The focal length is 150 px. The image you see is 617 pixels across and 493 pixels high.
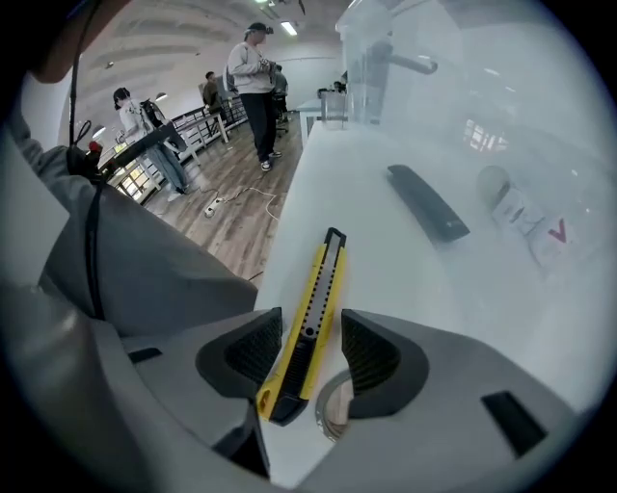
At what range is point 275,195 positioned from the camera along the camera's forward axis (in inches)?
51.31

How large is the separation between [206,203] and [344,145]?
157.2 centimetres

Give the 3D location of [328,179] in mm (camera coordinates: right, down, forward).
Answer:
(28, -99, 209)

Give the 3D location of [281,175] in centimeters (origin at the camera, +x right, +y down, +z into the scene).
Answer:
(-30.0, -75.4, 149.0)

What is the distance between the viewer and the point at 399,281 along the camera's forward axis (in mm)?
118

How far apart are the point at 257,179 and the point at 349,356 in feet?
5.650

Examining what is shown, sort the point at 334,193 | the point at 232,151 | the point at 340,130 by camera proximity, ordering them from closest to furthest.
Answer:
the point at 334,193, the point at 340,130, the point at 232,151

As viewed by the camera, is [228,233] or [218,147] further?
[218,147]

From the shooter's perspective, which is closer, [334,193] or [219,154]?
[334,193]

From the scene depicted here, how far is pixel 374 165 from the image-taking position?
23.1cm

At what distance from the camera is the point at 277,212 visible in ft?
3.871

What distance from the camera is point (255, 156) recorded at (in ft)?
6.047

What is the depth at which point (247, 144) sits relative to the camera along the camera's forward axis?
7.166 feet

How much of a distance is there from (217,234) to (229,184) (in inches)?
28.97

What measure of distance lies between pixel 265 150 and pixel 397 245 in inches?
70.91

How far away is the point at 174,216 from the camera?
1.270 m

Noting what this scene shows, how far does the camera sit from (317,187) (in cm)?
19.9

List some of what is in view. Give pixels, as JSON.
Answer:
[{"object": "person", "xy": [253, 78]}]
